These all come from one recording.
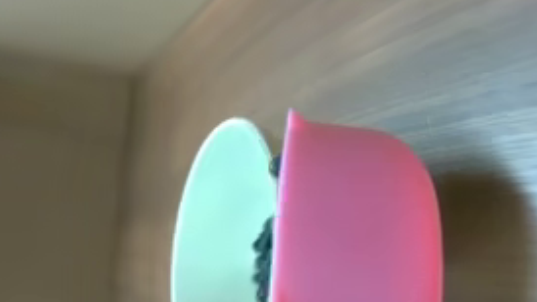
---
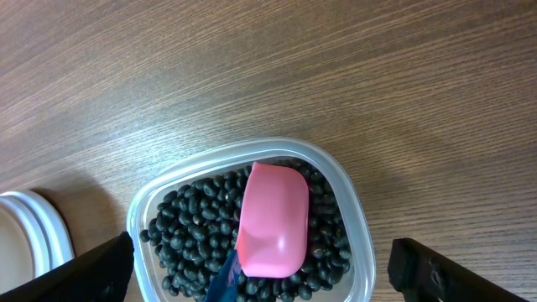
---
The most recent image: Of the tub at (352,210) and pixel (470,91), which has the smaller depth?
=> tub at (352,210)
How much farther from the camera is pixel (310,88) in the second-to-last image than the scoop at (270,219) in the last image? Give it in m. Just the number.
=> 0.367
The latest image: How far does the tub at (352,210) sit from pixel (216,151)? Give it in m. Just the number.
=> 0.090
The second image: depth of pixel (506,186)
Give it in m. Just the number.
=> 0.178
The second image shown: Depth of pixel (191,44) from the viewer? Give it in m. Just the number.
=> 0.258
